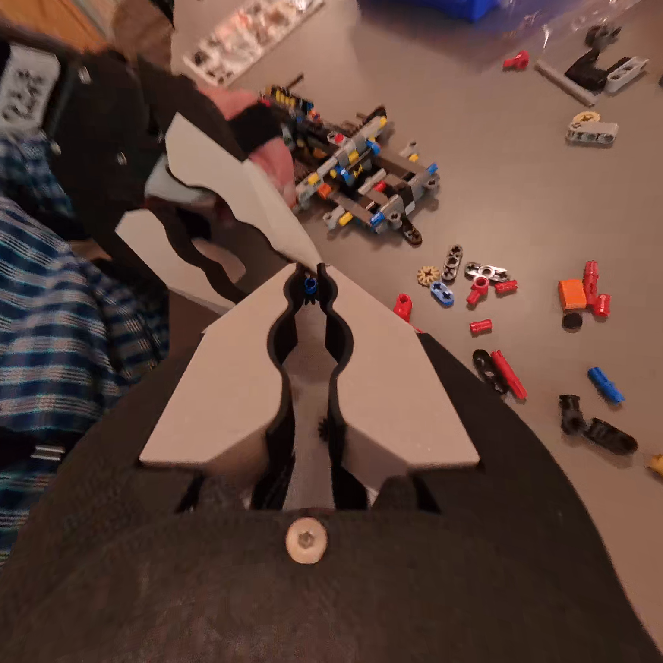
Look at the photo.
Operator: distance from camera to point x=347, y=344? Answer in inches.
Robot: 3.7
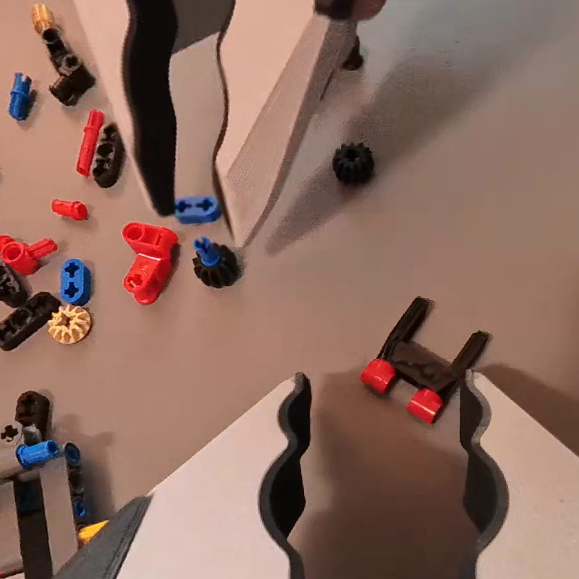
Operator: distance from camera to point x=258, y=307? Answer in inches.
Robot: 7.2
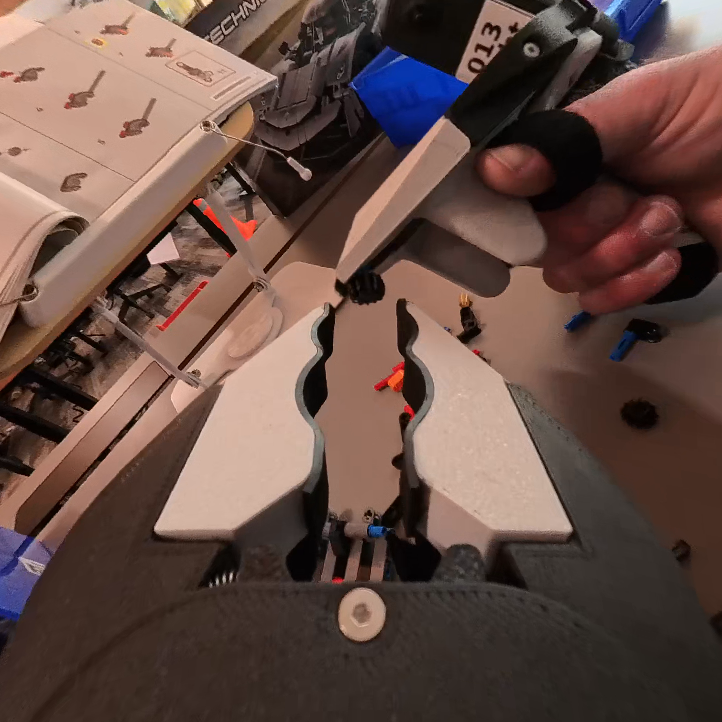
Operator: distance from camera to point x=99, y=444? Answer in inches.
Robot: 19.9
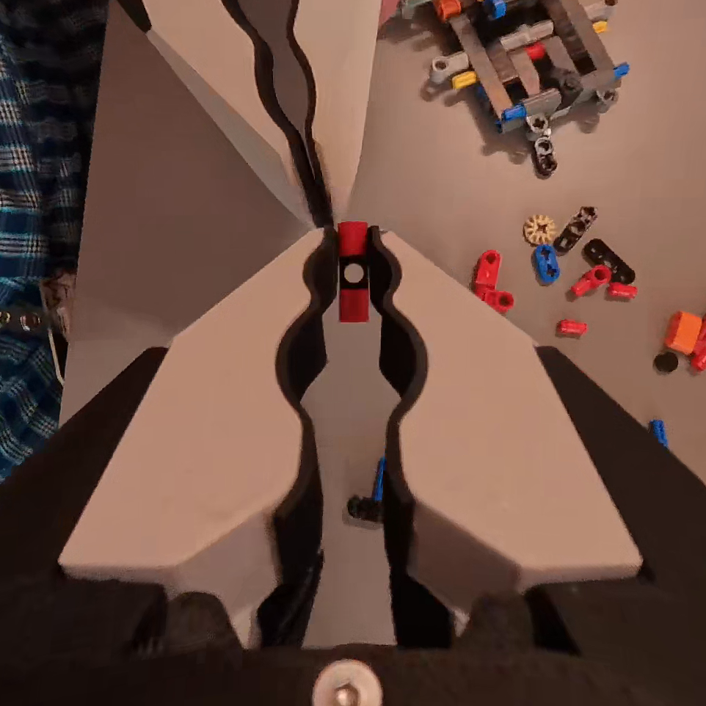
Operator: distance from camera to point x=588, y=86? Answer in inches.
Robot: 8.9
